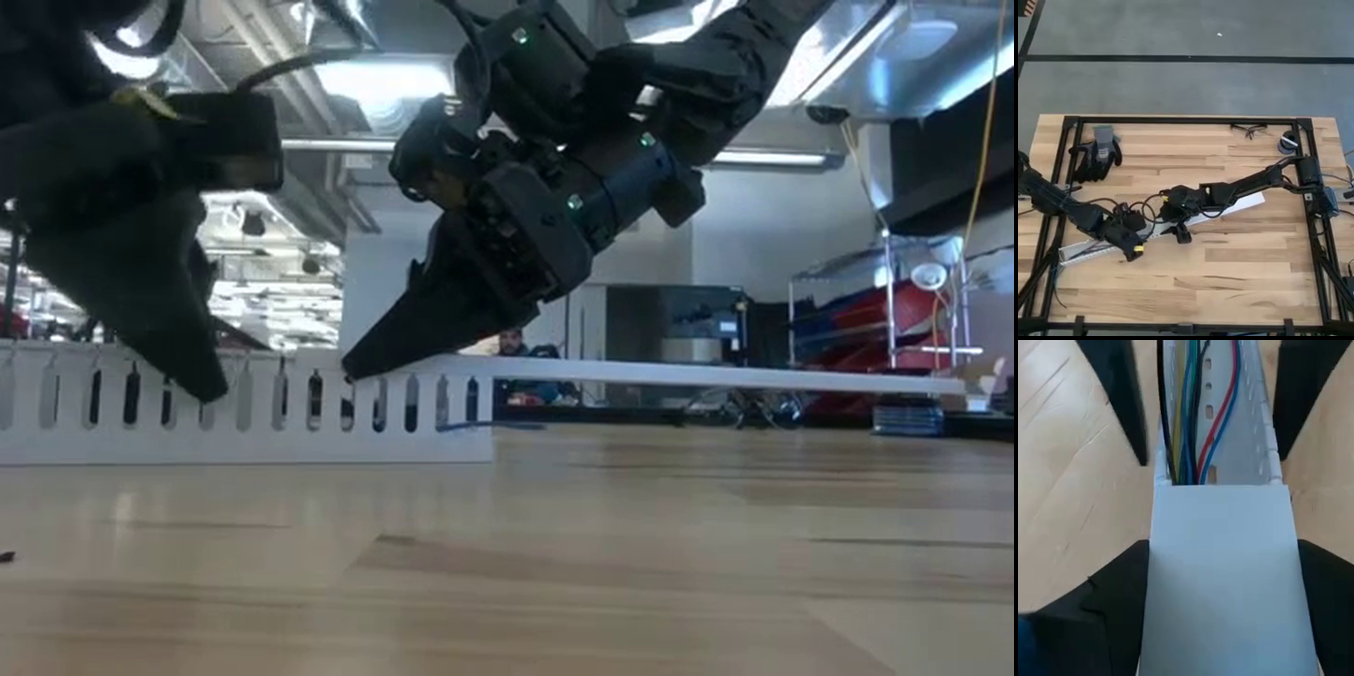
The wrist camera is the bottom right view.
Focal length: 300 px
[INFO] the flat white cover @ (1222, 574) depth: 9.1 centimeters
[INFO] relative depth the spot at pixel (1095, 456) wrt the spot at pixel (1274, 592): 9.7 centimeters
[INFO] the spot at pixel (1331, 514) camera range: 15.6 centimeters
[INFO] depth reading for the spot at pixel (1215, 536): 9.8 centimeters
[INFO] the spot at pixel (1234, 487) distance from viewpoint: 10.5 centimeters
